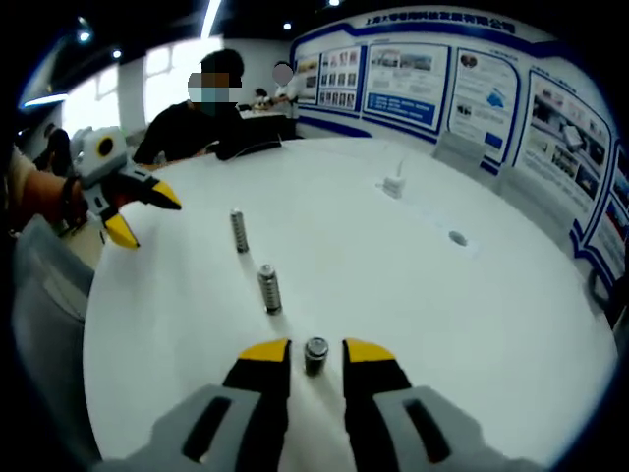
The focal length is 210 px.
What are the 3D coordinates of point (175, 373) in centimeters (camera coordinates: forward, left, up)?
(12.3, 12.5, -11.5)

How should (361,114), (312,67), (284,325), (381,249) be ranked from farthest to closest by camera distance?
(312,67)
(361,114)
(381,249)
(284,325)

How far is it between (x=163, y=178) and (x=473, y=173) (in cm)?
195.0

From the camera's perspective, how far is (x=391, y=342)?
169 mm

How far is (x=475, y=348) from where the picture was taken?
155 millimetres

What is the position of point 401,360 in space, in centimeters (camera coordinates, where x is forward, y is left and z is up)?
(15.5, -7.6, -10.6)

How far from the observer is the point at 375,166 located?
0.549 metres

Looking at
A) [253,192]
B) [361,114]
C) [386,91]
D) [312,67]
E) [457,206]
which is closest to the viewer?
[253,192]

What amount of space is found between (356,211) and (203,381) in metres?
0.318

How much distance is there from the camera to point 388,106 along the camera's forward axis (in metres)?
1.977

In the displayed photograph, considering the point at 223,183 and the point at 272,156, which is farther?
the point at 272,156

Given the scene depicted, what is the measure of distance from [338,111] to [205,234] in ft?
10.547

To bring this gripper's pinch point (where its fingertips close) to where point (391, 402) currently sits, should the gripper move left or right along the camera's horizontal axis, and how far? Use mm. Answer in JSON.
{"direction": "right", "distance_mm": 17}

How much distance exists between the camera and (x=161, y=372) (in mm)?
119

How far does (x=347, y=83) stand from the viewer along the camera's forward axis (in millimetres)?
2316

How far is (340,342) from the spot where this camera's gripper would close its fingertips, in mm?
54

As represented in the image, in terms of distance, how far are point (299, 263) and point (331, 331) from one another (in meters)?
0.094

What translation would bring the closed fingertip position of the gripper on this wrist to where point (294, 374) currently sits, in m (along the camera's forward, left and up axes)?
(0.018, 0.023, -0.045)

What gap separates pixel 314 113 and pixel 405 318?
3.894 meters

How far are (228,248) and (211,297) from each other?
0.256 ft

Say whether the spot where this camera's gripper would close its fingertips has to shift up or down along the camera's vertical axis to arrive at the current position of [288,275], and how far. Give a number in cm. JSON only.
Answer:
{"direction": "up", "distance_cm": 2.5}

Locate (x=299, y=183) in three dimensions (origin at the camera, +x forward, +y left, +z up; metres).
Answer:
(0.414, 0.038, 0.123)

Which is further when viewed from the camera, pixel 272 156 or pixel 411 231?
pixel 272 156

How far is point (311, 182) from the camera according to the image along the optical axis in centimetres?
42.4

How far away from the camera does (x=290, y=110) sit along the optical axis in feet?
6.783

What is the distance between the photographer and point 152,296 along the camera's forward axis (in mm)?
179
